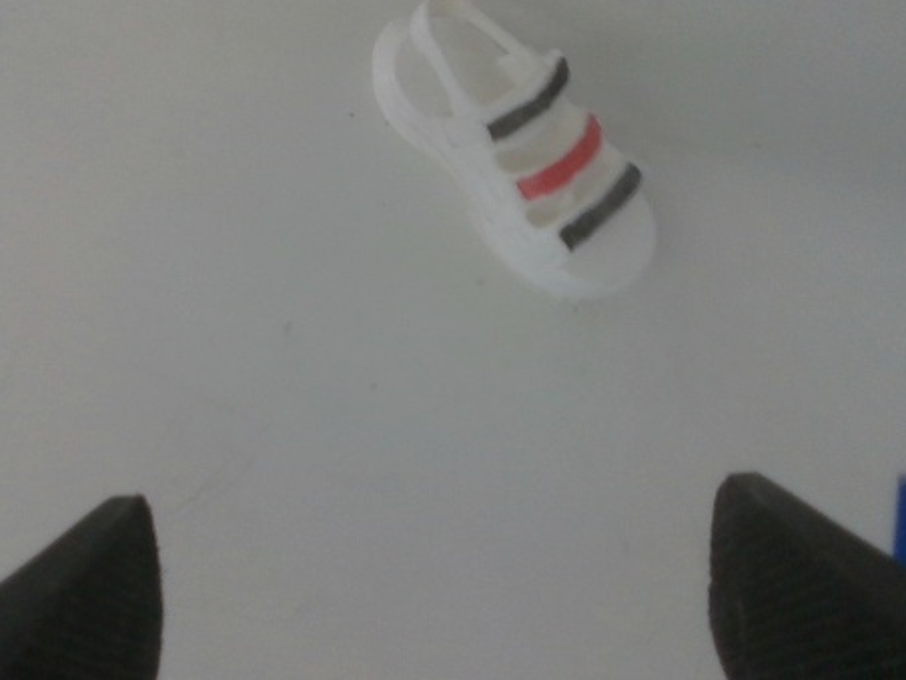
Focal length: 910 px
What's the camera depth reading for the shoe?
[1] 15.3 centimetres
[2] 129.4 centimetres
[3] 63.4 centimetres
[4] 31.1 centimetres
4

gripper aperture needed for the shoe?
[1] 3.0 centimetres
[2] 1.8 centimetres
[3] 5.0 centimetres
3

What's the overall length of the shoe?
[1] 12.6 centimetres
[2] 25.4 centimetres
1

